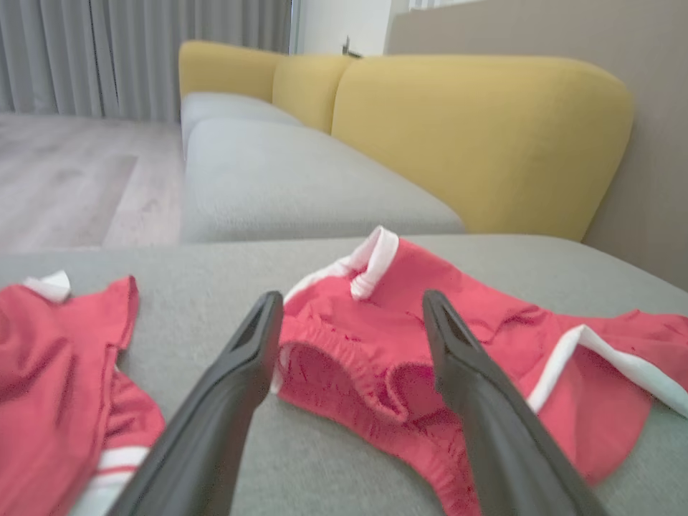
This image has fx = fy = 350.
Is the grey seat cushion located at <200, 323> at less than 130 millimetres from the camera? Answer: no
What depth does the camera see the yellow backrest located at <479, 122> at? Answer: ~808 millimetres
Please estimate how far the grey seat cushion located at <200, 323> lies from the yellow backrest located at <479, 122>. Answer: ~782 millimetres
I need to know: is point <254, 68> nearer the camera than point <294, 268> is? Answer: no
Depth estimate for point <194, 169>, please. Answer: ~818 millimetres
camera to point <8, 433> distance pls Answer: ~143 millimetres
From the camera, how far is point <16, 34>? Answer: ~2512 millimetres
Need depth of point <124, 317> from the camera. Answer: ~238 millimetres
